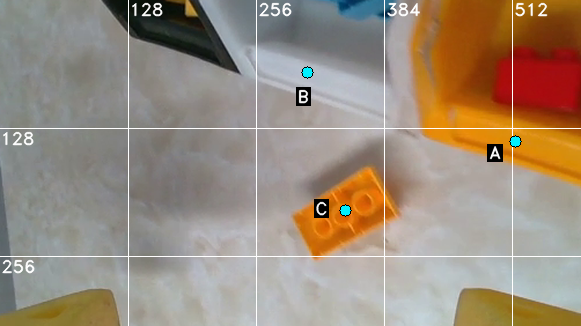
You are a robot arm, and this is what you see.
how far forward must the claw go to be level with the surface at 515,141 99 mm forward.
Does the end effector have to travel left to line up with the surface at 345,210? no
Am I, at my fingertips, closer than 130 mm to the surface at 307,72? no
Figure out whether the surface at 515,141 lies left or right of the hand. Pretty sure it's right.
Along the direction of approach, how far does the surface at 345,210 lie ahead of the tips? 152 mm in the pointing direction.
